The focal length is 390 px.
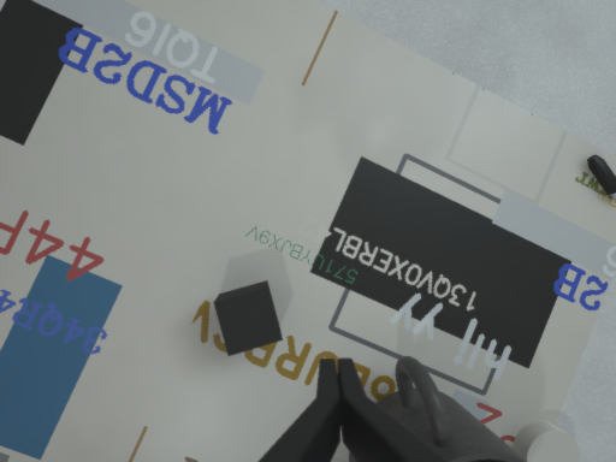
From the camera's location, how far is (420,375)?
20.4cm

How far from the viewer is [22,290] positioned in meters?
0.236

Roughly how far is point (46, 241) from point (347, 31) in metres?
0.232

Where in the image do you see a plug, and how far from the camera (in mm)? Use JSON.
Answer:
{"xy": [603, 175], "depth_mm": 275}

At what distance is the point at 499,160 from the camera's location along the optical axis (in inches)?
10.79

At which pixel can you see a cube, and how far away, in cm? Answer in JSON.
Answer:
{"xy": [248, 318], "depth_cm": 22.1}

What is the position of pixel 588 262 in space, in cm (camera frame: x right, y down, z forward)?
(20.2, 2.3, 28.2)

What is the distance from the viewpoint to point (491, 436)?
0.208 metres

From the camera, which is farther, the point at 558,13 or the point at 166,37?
the point at 558,13

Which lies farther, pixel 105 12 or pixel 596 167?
pixel 596 167

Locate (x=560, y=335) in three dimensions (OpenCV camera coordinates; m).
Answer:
(0.179, 0.074, 0.278)

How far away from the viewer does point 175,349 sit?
246 mm

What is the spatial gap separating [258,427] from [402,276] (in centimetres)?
13.6

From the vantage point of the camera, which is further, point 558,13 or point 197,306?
point 558,13

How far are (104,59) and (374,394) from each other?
27.5 cm

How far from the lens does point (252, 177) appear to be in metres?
0.253

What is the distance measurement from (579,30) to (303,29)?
0.201m

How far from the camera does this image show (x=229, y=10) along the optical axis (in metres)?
0.252

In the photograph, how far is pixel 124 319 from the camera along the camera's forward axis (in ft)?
0.797
